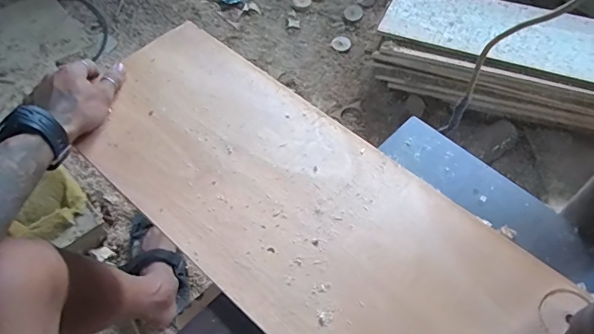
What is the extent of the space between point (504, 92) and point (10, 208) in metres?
0.997

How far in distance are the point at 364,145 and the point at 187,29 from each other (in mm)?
304

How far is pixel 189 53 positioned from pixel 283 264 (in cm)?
32.0

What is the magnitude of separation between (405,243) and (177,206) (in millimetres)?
236

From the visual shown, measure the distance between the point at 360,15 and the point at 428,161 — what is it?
0.952 meters

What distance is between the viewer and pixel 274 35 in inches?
51.23

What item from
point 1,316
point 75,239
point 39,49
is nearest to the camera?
point 1,316

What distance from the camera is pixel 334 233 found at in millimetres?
456

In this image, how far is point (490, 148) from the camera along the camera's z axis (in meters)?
1.086

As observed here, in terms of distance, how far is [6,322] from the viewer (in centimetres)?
38.1

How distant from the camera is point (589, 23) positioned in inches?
43.56

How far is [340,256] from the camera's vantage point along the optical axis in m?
0.441

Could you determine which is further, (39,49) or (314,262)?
(39,49)

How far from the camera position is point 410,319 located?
1.347 ft

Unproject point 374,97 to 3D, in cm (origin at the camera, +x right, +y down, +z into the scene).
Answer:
(20.1, -18.1, 117.3)

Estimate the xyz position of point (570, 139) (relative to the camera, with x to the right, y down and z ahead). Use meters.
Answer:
(0.623, -0.061, 1.020)

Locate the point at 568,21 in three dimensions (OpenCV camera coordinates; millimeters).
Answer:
(664, -355, 1099)

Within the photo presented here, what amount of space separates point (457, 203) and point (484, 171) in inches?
2.61

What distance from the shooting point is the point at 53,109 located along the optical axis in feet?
1.565

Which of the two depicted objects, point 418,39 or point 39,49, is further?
point 39,49

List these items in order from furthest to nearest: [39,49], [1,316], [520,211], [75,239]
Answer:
[39,49]
[75,239]
[520,211]
[1,316]

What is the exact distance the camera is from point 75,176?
3.317ft

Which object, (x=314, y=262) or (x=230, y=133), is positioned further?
(x=230, y=133)
